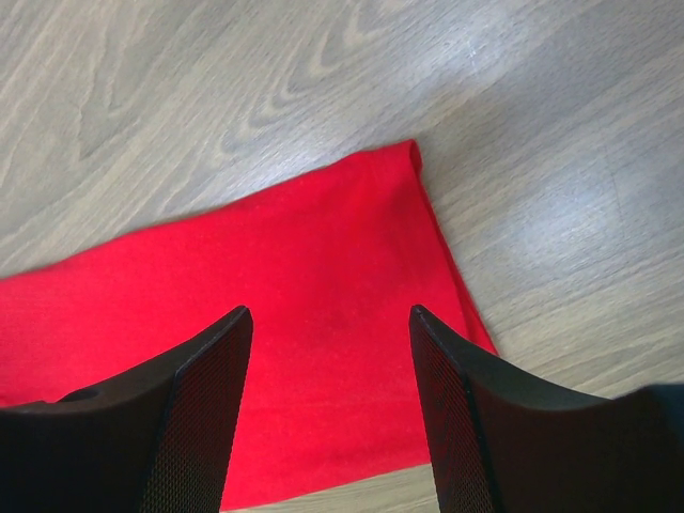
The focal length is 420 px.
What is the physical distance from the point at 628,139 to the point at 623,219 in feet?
0.120

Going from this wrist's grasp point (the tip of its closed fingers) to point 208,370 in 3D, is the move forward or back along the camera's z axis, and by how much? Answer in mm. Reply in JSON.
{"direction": "back", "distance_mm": 47}

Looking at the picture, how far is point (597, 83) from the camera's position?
179 mm

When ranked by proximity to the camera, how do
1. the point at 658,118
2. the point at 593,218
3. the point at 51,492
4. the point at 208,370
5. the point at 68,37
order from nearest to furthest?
the point at 51,492 → the point at 208,370 → the point at 658,118 → the point at 593,218 → the point at 68,37

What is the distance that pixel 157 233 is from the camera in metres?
0.259

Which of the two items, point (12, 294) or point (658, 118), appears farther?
point (12, 294)

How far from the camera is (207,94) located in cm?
22.4

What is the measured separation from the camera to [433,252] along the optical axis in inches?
8.64

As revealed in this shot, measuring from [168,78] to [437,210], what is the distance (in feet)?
0.529

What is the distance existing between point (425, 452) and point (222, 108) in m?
0.239

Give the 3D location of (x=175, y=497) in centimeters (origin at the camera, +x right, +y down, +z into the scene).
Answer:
(-3.4, 4.8, 8.3)

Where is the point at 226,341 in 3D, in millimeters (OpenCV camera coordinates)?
(-33, 23, 116)

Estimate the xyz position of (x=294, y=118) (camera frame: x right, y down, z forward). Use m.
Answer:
(-0.026, -0.073, 0.216)

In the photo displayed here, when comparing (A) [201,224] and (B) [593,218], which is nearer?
(B) [593,218]

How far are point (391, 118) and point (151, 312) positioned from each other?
0.203 metres

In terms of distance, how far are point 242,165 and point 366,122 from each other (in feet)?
0.241

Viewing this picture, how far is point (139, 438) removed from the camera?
0.226 feet

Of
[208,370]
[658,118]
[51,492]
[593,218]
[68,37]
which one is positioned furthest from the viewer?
[68,37]

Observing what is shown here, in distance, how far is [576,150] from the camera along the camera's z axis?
18.9 centimetres

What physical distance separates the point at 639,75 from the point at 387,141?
4.33 inches

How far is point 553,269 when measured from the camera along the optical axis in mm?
210

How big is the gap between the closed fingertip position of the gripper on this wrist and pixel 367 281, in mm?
87

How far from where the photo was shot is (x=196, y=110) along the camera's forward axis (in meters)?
0.228

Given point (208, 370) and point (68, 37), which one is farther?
point (68, 37)

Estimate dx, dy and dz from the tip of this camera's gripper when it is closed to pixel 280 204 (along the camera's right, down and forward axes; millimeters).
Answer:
(-29, -49, 83)

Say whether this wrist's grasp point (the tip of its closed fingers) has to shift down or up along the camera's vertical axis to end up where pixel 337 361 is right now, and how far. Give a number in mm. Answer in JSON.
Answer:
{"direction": "down", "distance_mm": 43}

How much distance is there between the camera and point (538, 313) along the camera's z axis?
22.0 cm
